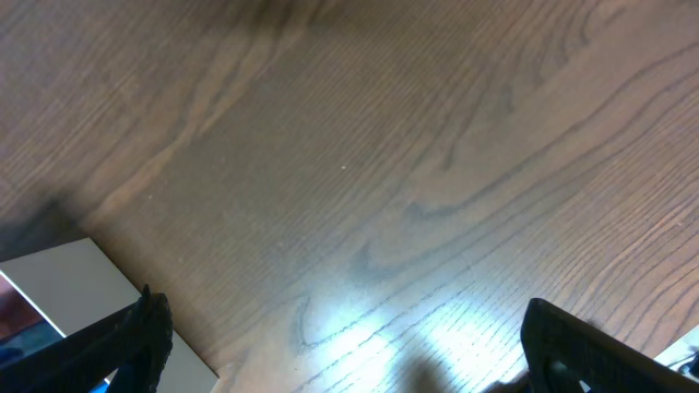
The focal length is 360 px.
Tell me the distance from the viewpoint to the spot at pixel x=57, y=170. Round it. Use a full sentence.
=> The distance from the camera to the spot at pixel x=57, y=170 comes out to 13 inches.
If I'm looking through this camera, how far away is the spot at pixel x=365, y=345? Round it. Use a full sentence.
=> The camera sees the spot at pixel x=365, y=345 at a depth of 14 inches.
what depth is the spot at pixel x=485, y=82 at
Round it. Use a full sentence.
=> The spot at pixel x=485, y=82 lies at roughly 13 inches from the camera.
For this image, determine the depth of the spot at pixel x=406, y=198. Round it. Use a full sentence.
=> By my estimate, the spot at pixel x=406, y=198 is 13 inches from the camera.
